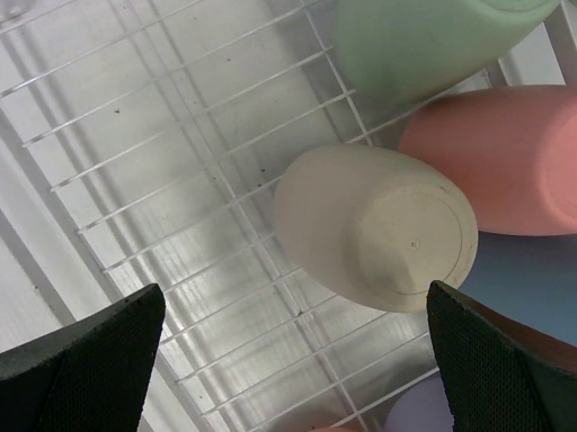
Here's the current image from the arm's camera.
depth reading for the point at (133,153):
27.7 cm
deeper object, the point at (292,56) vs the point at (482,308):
The point at (292,56)
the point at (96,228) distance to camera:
27.7 cm
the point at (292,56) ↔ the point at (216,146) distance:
7.5 cm
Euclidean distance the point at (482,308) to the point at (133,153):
22.9 cm
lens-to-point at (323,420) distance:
29.9 cm
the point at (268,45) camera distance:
28.3 cm
